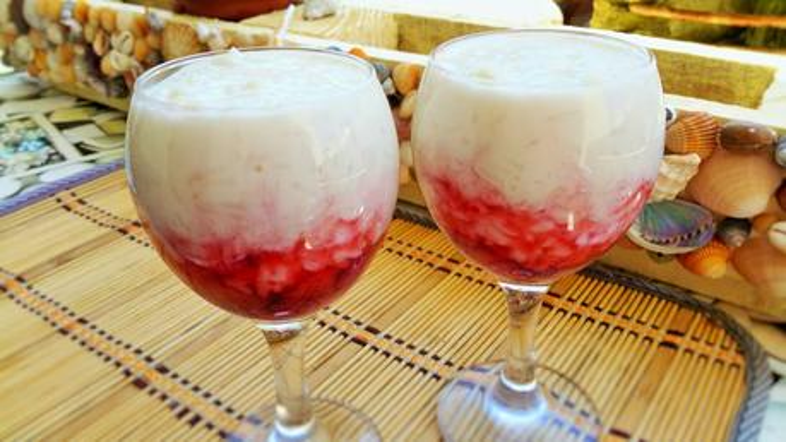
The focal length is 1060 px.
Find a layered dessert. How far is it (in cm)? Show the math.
Position in the image: (264, 177)
Opposite edges: (175, 67), (353, 280)
Apparent span = √((353 - 175)² + (280 - 67)²) = 278 px
True span ≈ 8.7 cm
Distance from the camera = focal length · true span / apparent span = 1060 · 8.7 / 278 = 33.2 cm
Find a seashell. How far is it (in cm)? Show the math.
Position in the image: (735, 184)
Opposite edges: (689, 187), (780, 179)
Apparent span = √((780 - 689)² + (187 - 179)²) = 91 px
True span ≈ 3.7 cm
Distance from the camera = focal length · true span / apparent span = 1060 · 3.7 / 91 = 43.1 cm
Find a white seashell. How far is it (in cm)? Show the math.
Position in the image: (675, 175)
Opposite edges: (653, 199), (694, 155)
Apparent span = √((694 - 653)² + (199 - 155)²) = 60 px
True span ≈ 2.5 cm
Distance from the camera = focal length · true span / apparent span = 1060 · 2.5 / 60 = 44.2 cm
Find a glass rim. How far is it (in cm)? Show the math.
Position in the image: (221, 52)
Opposite edges: (134, 83), (369, 62)
Apparent span = √((369 - 134)² + (83 - 62)²) = 236 px
True span ≈ 7.7 cm
Distance from the camera = focal length · true span / apparent span = 1060 · 7.7 / 236 = 34.6 cm
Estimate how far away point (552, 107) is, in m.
0.34
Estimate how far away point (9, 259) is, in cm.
50.7
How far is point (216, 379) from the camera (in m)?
0.43
